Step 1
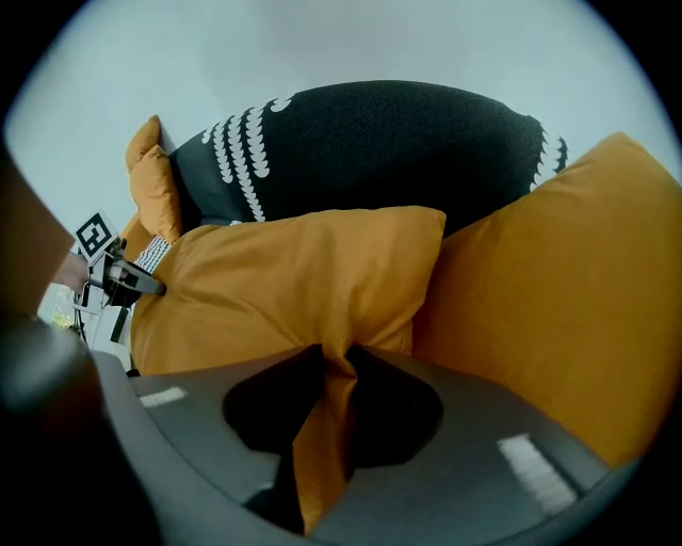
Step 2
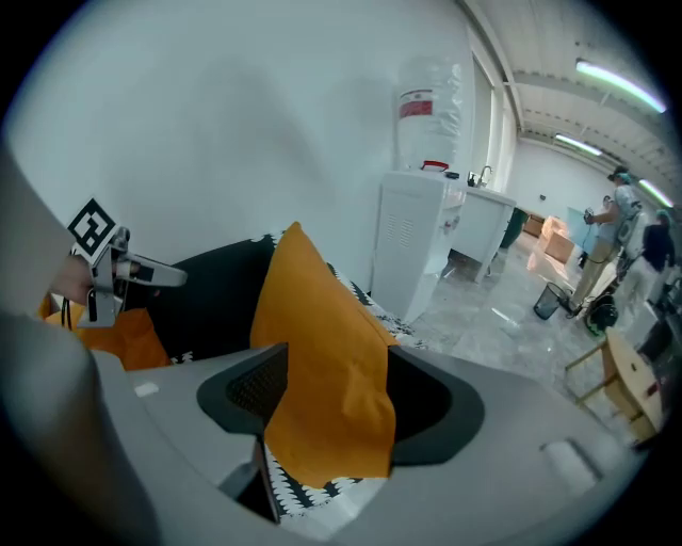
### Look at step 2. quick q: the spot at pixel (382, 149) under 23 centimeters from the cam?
nope

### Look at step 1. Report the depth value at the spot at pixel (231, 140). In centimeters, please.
22.0 centimeters

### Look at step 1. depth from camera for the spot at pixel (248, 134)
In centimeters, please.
20.9 centimeters

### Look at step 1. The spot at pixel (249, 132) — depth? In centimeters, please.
20.6 centimeters

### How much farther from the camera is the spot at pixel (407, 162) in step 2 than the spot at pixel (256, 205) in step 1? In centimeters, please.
24.3 centimeters

